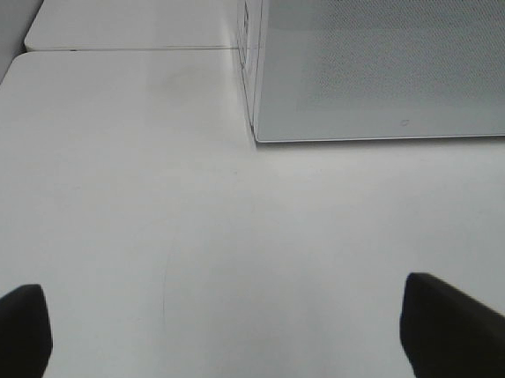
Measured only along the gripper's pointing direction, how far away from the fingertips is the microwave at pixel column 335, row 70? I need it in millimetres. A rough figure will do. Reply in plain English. Estimated 378 mm.
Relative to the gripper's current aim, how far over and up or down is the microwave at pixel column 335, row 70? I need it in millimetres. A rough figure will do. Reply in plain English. 127 mm to the right and 29 mm up to line up with the microwave at pixel column 335, row 70.
